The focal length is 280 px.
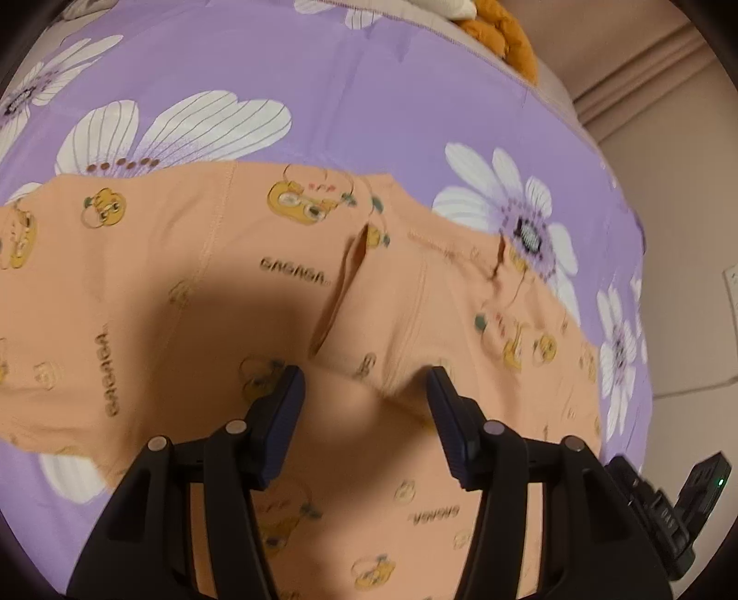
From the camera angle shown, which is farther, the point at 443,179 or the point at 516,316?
the point at 443,179

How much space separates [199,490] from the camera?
0.265ft

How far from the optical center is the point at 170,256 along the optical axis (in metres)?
0.102

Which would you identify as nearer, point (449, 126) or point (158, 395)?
point (158, 395)

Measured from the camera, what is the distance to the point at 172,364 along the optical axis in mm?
91

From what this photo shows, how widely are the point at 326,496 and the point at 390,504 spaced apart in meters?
0.033

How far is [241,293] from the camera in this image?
114 mm

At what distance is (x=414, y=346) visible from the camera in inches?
5.18

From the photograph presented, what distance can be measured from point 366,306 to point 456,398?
56mm

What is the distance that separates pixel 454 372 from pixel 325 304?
0.074m

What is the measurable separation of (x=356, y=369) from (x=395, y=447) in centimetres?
4.5

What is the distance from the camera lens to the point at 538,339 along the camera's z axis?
189 millimetres

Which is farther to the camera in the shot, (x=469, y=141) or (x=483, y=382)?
(x=469, y=141)

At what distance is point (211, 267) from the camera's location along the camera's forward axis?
0.361 feet

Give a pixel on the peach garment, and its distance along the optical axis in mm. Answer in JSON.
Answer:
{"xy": [221, 285], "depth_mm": 110}

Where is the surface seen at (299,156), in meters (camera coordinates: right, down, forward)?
(-0.043, -0.088, 0.151)

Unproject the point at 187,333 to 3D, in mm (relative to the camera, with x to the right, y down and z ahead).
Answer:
(-74, 13, 98)

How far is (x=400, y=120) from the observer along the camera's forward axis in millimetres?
210
